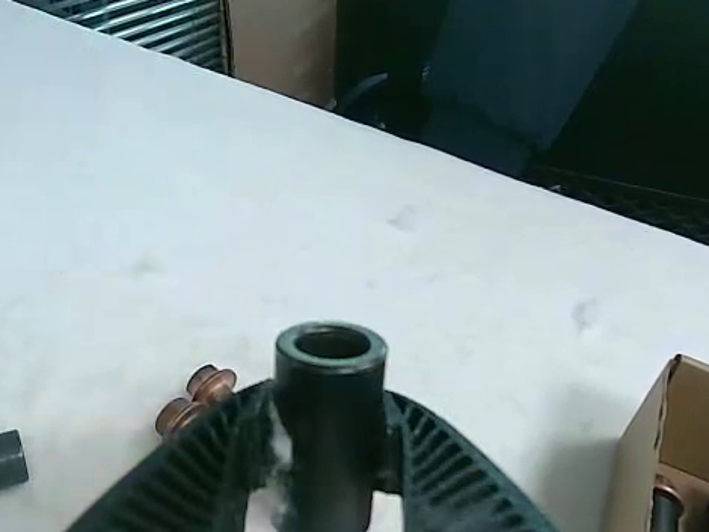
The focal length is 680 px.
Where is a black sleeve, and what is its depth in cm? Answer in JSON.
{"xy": [331, 385], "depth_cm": 12.0}
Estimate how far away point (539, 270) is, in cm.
37.9
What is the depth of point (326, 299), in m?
0.329
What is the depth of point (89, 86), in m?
0.467
